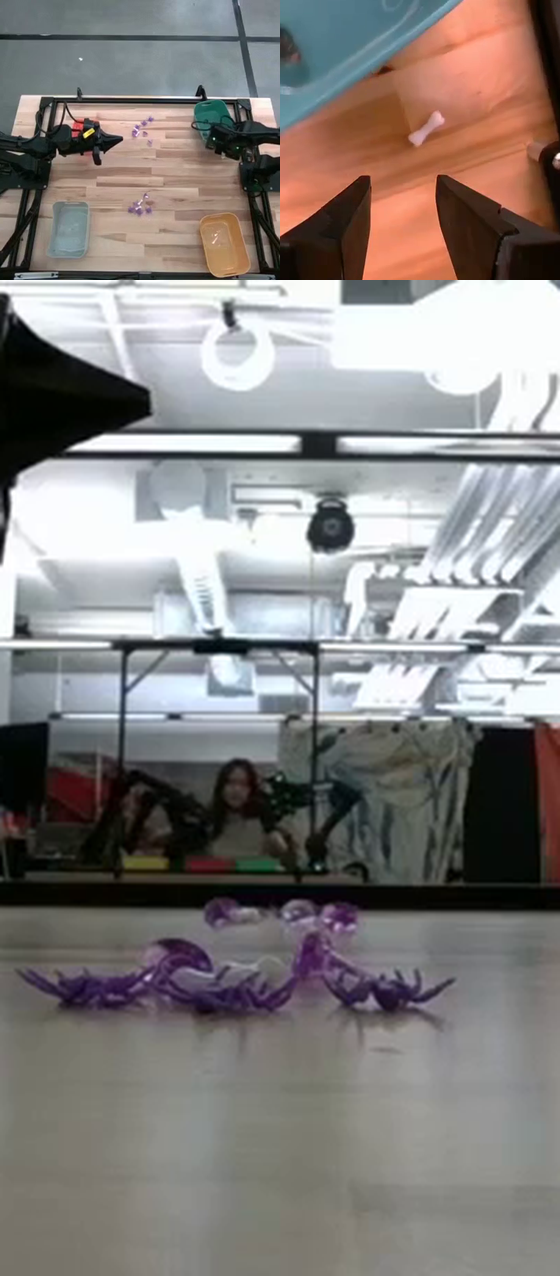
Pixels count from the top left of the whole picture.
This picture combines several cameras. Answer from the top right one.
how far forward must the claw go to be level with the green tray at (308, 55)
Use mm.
68 mm
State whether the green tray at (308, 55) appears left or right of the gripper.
Left
